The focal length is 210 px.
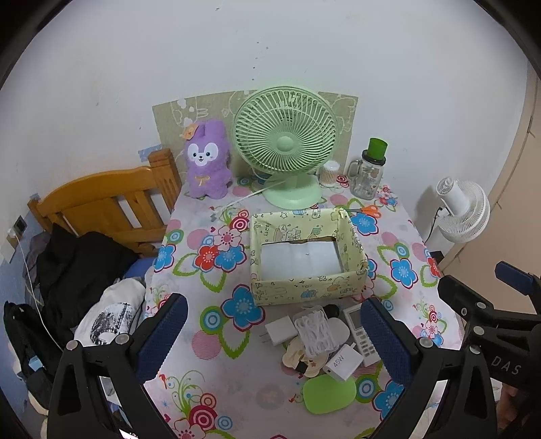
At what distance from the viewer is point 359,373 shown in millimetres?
288

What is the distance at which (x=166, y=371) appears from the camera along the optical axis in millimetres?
286

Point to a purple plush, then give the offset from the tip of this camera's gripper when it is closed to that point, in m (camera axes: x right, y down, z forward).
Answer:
(206, 162), offset (-0.177, -0.232, 0.385)

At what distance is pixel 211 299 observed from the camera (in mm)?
390

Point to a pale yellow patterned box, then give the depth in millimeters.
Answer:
[304, 290], 336 millimeters

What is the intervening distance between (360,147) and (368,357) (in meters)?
0.613

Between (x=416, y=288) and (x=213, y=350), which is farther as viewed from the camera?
(x=416, y=288)

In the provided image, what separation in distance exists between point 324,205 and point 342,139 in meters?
0.236

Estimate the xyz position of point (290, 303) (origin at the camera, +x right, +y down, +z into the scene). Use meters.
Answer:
(0.035, 0.131, 0.386)

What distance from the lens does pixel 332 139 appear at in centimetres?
37.7

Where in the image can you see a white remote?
(362, 333)

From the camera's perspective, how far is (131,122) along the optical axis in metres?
0.454

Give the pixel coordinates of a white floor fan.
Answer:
[463,213]

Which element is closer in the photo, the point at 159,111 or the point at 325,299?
the point at 325,299

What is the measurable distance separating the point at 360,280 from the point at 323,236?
0.554ft

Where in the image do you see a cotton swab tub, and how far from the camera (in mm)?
[330,174], 592 mm

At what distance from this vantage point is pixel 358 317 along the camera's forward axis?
13.53 inches

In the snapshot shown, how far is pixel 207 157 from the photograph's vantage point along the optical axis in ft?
1.678

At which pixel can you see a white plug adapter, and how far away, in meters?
[279,334], 0.326 meters

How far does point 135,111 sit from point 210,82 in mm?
242

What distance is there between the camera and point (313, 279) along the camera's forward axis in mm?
311

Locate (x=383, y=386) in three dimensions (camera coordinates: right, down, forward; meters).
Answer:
(0.203, 0.276, 0.263)

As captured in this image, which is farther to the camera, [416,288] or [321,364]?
[416,288]
